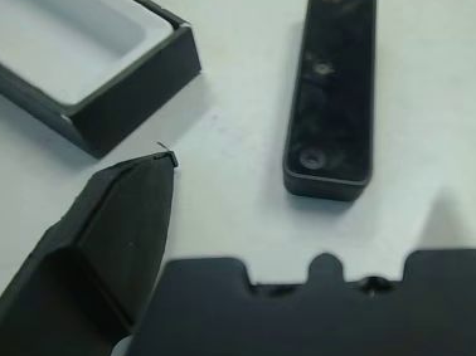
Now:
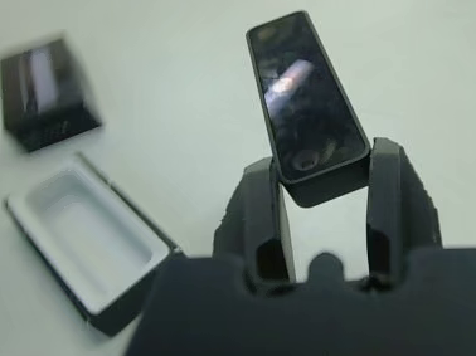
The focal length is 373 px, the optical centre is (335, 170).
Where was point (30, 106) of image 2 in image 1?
out of view
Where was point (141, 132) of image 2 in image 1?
out of view
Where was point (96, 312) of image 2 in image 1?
[74, 101]
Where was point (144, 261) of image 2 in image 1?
[121, 58]
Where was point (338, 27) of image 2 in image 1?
out of view
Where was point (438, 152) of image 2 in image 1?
out of view
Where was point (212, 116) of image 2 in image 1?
out of view
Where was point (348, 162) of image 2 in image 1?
on the gripper
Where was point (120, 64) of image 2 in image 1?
out of view
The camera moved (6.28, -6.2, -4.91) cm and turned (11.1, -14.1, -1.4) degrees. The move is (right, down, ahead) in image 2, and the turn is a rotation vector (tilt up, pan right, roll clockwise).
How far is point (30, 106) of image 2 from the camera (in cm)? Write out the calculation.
In image 1: out of view, so can't triangulate
Estimated depth: about 25.6 cm
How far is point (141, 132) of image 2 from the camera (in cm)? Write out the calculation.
In image 1: out of view, so can't triangulate
Estimated depth: about 27.1 cm
